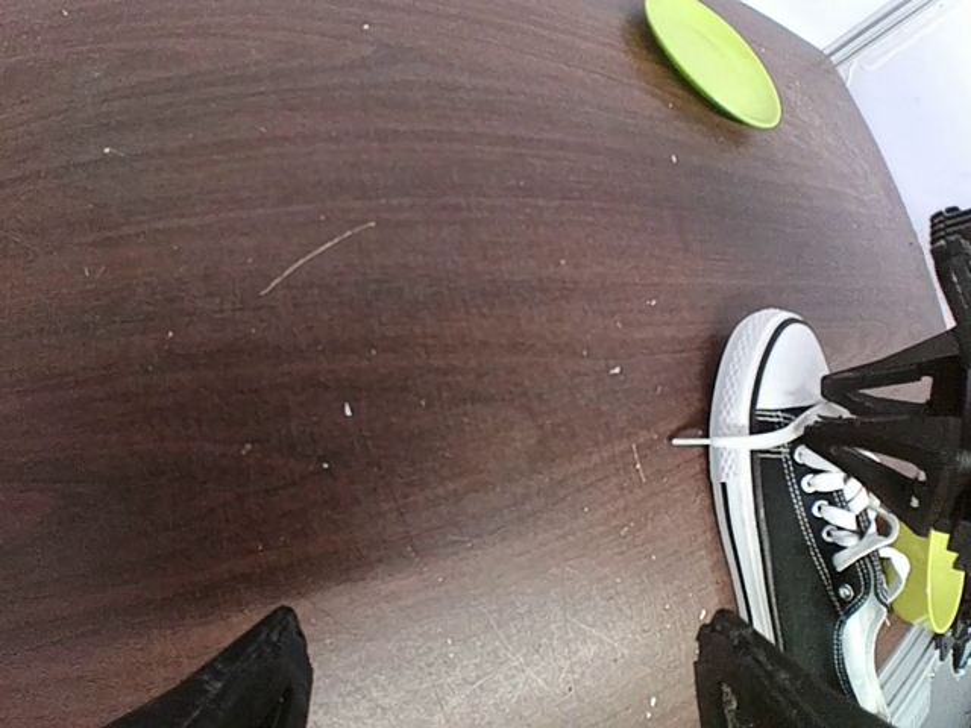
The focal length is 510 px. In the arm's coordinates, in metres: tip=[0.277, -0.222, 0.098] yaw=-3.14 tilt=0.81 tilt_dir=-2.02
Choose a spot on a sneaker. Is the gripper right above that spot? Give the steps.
Sneaker: pixel (804, 539)
Spot straight below the gripper: (399, 589)
Gap right in the picture ≈ 0.196 m
Gap up in the picture ≈ 0.010 m
Picture right, in the arm's axes = (cos(yaw), sin(yaw)) = (cos(-3.14), sin(-3.14)) = (-1.000, -0.002)
Picture up, in the arm's axes = (-sin(yaw), cos(yaw)) = (0.002, -1.000)
Move = gap right × picture right + gap up × picture up = 0.196 × (-1.000, -0.002) + 0.010 × (0.002, -1.000) = (-0.196, -0.010) m
New position = tip + move = (0.277, -0.222) + (-0.196, -0.010) = (0.081, -0.232) m
Length of the move = √((-0.196)² + (-0.010)²) = 0.196 m
Lined up (within 0.02 m)? 0.196 ≥ 0.02, so no
